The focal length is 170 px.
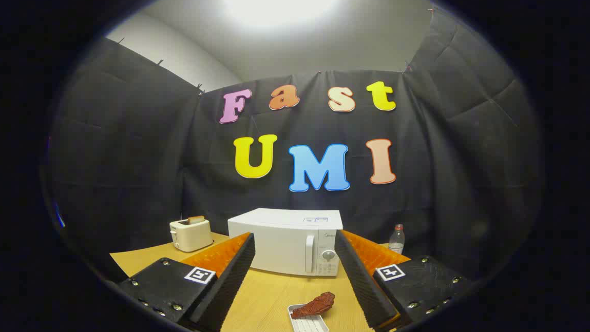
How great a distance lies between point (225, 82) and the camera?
2.171 meters

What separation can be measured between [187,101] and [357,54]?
2217mm

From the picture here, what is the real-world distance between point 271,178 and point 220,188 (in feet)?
1.236

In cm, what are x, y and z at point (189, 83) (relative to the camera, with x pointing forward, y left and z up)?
(116.4, 98.5, 89.0)

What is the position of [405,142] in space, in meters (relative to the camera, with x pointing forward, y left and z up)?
(0.847, -0.666, 0.161)

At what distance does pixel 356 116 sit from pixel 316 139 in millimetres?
312

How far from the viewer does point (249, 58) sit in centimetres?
205.1

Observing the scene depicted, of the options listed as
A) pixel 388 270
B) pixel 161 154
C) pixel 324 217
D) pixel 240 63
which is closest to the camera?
pixel 388 270

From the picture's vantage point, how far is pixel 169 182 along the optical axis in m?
0.955

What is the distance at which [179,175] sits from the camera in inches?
40.79

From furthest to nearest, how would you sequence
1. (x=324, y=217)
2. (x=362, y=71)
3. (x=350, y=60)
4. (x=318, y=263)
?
(x=350, y=60), (x=362, y=71), (x=324, y=217), (x=318, y=263)

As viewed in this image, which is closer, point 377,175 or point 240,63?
point 377,175

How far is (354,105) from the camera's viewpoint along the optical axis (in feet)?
3.226

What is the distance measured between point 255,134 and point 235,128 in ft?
0.603

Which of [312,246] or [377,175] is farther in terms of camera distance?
[377,175]

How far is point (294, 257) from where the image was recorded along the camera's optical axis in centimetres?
47.1

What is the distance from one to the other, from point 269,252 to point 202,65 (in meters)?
2.614

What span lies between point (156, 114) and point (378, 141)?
1.526 meters

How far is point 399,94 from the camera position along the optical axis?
0.907 metres

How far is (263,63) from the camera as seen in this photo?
2160 millimetres

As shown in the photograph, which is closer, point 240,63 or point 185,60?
point 185,60

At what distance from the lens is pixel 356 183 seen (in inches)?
35.01

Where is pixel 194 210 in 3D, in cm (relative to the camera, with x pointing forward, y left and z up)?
(101.5, 71.7, -36.5)
